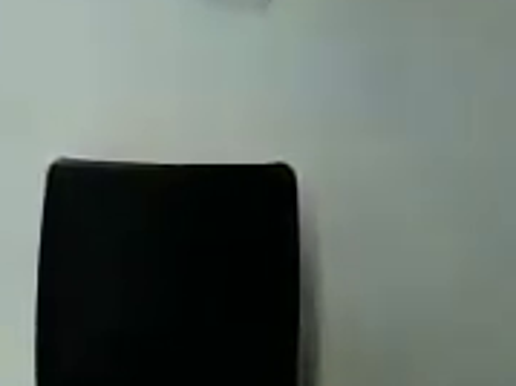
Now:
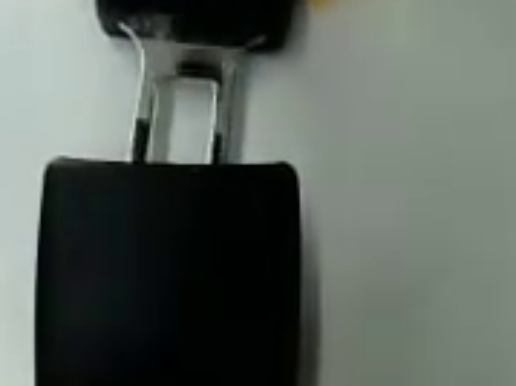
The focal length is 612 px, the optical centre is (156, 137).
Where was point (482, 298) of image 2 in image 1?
[487, 305]
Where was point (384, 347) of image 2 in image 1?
[389, 352]
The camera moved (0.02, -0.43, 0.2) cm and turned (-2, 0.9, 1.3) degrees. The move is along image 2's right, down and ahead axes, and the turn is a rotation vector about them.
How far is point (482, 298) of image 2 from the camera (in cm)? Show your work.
In image 1: (487, 305)
Lens distortion: too large to triangulate
Estimated depth ~ 12.9 cm
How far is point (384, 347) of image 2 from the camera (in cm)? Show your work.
In image 1: (389, 352)
Lens distortion: too large to triangulate
Estimated depth ~ 12.6 cm
